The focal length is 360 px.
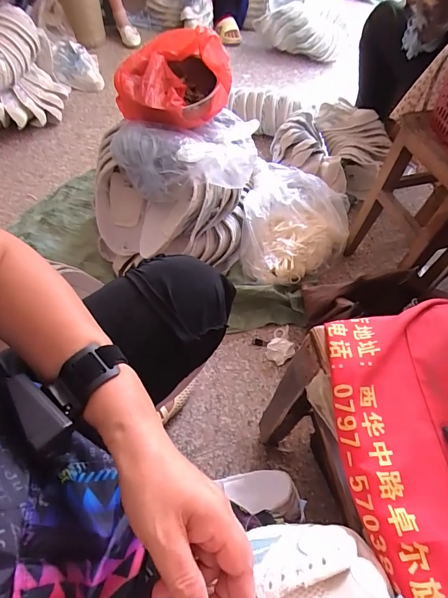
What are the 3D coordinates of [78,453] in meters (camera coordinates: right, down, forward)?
(-0.144, 0.153, 0.353)

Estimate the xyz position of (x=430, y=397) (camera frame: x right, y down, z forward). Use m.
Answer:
(0.211, 0.101, 0.362)

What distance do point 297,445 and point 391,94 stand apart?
1125mm

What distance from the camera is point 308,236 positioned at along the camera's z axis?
975 millimetres

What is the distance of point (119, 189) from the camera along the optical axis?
34.68 inches

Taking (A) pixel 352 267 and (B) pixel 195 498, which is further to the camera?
(A) pixel 352 267

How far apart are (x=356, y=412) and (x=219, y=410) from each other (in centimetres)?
50.3

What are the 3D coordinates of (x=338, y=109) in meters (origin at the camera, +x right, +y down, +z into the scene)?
(0.408, -0.674, 1.268)

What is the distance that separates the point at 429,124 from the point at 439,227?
0.208 metres

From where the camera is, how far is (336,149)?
1304 mm

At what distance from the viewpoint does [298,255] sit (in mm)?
948

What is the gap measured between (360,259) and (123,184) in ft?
2.330

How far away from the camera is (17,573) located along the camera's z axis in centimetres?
22.8

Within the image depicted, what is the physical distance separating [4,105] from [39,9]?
370 millimetres

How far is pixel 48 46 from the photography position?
1205mm

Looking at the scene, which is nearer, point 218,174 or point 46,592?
point 46,592

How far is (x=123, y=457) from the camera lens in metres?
0.259

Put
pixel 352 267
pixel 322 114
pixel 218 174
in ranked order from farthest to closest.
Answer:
1. pixel 322 114
2. pixel 352 267
3. pixel 218 174

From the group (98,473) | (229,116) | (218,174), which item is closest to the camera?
(98,473)

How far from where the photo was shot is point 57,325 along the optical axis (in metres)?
0.298

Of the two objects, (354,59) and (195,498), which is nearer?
(195,498)

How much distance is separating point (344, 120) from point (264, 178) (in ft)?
1.409

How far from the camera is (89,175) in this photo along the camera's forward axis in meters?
1.120
